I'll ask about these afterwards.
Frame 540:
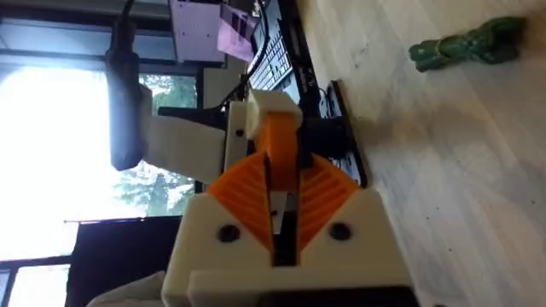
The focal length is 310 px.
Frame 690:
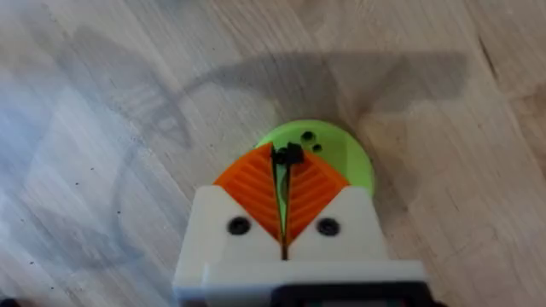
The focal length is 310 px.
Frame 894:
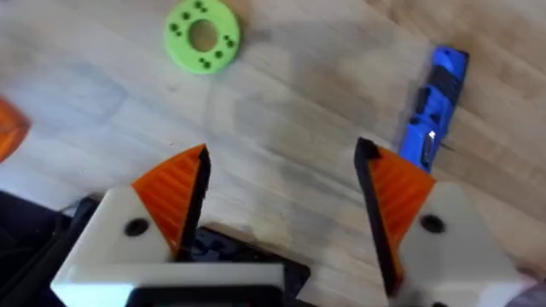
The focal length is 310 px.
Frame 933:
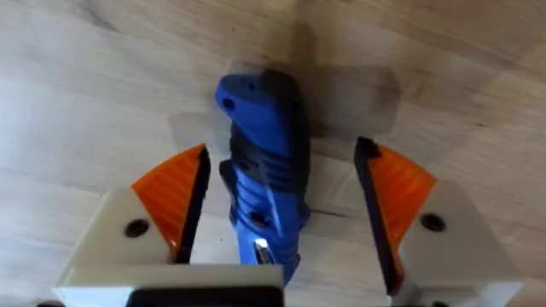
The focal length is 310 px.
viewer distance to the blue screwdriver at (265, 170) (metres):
0.2
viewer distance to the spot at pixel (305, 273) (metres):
0.3
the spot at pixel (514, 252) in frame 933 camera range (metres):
0.3
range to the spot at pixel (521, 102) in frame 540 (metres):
0.2
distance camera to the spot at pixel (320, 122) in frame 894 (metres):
0.4
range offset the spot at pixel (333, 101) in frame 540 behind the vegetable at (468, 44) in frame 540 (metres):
0.3
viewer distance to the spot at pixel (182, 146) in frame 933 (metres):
0.2
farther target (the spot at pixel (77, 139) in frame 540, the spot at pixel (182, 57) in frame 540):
spot at pixel (77, 139) in frame 540
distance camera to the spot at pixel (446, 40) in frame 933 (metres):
0.2
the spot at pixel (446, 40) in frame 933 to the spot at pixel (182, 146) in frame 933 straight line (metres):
0.2
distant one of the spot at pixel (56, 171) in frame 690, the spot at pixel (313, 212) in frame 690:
spot at pixel (56, 171) in frame 690
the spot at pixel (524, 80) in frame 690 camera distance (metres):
0.2
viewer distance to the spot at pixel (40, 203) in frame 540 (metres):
2.5
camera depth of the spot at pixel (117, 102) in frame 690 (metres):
0.2
